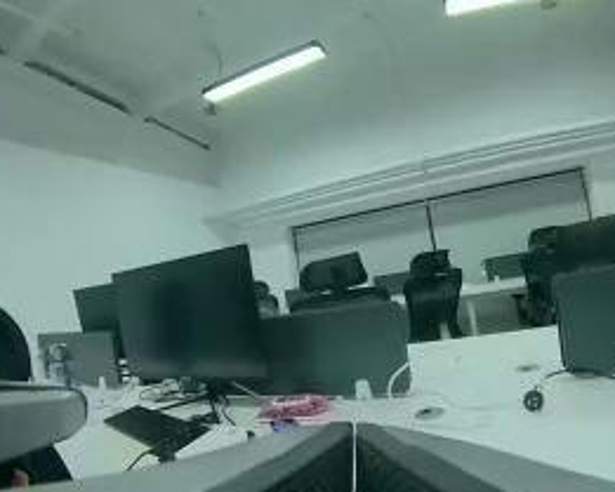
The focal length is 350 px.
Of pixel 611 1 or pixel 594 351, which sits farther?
pixel 611 1

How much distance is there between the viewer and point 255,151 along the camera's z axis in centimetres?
458.5

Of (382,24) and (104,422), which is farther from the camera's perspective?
(382,24)

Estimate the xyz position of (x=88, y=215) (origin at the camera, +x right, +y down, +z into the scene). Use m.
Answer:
(-2.072, -0.284, 3.153)

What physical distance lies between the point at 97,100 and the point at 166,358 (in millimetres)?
3603

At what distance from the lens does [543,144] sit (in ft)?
9.575

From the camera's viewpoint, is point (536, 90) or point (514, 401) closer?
point (514, 401)

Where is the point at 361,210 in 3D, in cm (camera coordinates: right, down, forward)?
(66.4, -43.8, 434.0)

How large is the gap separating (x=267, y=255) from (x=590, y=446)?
439.4cm

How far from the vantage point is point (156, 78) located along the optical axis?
3.665m

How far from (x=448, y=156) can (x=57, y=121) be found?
3822mm

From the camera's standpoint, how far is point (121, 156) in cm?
365.0

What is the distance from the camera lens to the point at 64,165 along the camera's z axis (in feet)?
9.986

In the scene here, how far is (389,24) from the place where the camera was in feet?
10.084

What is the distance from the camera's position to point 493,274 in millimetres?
3365

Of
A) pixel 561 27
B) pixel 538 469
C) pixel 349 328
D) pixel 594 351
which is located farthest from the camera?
pixel 561 27

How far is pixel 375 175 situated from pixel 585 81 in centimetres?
245.5

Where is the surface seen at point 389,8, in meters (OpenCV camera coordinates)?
(0.666, -2.070, 2.691)

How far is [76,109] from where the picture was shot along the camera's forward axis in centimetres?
325.8

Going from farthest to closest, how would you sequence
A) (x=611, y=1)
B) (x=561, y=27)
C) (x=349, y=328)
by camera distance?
(x=561, y=27)
(x=611, y=1)
(x=349, y=328)

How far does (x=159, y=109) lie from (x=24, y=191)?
1752 millimetres

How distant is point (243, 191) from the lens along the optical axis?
15.379 ft

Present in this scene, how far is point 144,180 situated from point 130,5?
182.2cm
